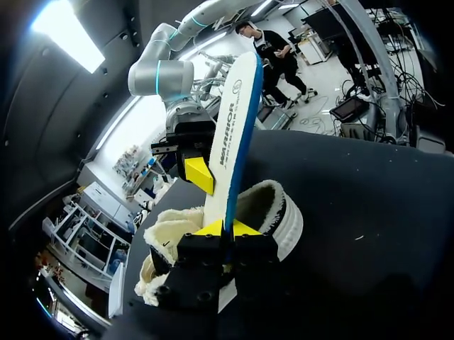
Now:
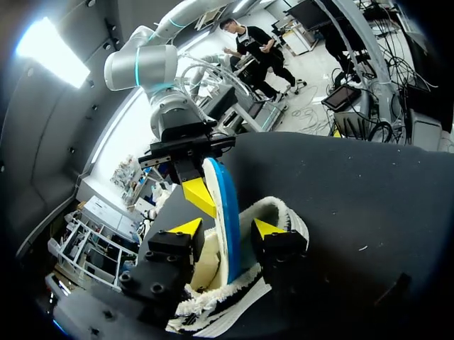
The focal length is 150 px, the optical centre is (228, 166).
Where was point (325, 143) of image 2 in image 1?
[327, 141]
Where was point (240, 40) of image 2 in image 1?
[256, 44]
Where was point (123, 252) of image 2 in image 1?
[117, 240]
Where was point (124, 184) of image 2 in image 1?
[126, 174]
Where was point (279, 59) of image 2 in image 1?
[292, 67]
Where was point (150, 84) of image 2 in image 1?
moved
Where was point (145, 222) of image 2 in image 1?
[142, 211]
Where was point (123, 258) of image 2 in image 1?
[115, 247]
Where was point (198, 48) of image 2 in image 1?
[214, 47]
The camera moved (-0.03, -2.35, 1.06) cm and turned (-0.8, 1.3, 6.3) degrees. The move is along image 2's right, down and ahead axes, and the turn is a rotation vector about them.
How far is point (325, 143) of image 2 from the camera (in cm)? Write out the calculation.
Same point in image 1: (327, 141)
Lens distortion: too large to triangulate
Estimated depth: about 17.7 cm
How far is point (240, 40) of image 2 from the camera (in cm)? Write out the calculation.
Same point in image 1: (256, 44)
Lens distortion: too large to triangulate
Estimated depth: about 148.6 cm
